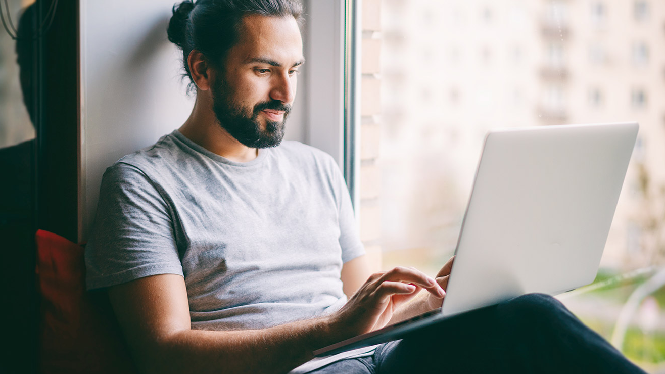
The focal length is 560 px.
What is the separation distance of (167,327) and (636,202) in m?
1.04

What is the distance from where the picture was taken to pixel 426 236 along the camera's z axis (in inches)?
66.0

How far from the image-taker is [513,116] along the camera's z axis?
1431mm

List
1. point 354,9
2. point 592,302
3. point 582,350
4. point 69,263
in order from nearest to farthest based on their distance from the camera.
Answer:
point 582,350 < point 69,263 < point 592,302 < point 354,9

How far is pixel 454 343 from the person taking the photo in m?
1.03

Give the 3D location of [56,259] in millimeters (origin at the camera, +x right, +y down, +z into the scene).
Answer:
(-560, 146, 1137)

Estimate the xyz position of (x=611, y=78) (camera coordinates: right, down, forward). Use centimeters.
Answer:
(62, -24, 123)

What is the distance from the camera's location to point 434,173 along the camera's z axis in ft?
5.39

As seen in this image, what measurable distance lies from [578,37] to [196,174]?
0.93 meters

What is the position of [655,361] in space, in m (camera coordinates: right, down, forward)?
(0.76, 0.41, 1.32)

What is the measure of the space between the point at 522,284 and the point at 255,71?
0.75 meters

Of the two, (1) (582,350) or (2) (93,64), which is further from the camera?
(2) (93,64)

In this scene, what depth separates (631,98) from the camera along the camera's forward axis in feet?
3.96

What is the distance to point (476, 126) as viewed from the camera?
1.51 metres

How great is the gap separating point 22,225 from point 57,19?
50 cm

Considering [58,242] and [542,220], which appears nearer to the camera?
[542,220]

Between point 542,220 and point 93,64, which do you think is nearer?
point 542,220

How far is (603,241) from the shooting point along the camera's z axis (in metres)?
1.05

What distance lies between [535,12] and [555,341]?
82 cm

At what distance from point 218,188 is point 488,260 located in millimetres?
640

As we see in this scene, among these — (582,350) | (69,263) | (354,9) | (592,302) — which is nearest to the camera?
(582,350)

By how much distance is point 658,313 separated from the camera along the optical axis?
1275 mm

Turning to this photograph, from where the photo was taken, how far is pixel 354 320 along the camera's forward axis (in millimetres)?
967
